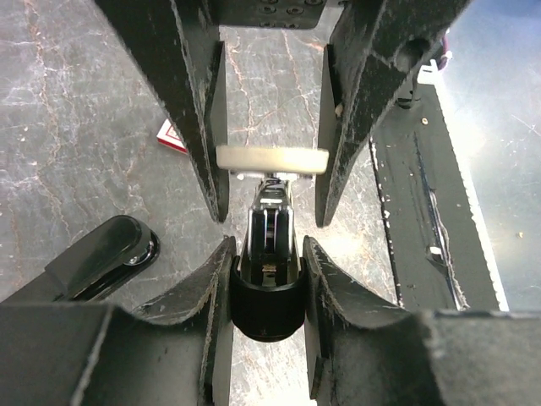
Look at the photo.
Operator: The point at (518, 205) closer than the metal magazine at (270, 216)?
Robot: no
